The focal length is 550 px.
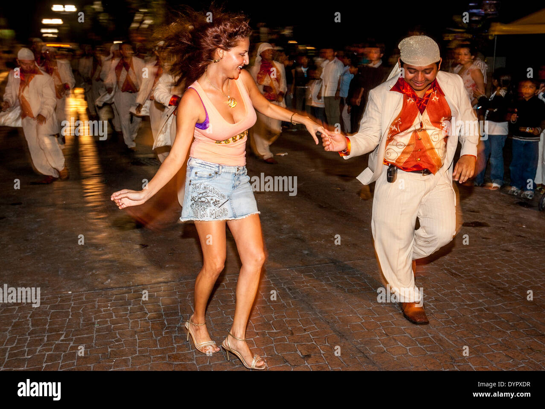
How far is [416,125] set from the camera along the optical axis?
3.99 metres

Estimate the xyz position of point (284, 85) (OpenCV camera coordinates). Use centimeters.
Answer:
(24, -230, 1075)

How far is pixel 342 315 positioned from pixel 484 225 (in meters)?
3.17

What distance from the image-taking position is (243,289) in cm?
349

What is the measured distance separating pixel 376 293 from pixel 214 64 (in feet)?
8.11

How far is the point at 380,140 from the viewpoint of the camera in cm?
415

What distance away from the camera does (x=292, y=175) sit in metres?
9.42

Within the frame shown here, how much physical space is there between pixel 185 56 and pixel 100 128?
12045 mm

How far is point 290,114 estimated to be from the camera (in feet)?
12.5

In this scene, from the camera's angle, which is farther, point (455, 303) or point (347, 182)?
point (347, 182)

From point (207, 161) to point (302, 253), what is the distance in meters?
2.64

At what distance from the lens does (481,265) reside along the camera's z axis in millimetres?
5389

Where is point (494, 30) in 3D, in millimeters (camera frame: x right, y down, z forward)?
(4988, -3916, 12440)

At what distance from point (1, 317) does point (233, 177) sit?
2320 millimetres

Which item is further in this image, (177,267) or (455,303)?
(177,267)

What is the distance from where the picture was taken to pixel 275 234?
639 cm

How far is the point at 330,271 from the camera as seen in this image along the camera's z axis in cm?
529

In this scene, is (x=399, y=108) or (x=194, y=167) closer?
(x=194, y=167)

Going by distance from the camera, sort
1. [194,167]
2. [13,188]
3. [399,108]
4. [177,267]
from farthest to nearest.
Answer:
[13,188] > [177,267] > [399,108] > [194,167]

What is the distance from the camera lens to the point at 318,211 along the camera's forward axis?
731 cm

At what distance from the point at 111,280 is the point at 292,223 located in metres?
2.48

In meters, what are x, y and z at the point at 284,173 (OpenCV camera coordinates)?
(0.21, -0.53, 9.52)

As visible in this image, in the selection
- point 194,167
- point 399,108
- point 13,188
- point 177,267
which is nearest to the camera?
point 194,167
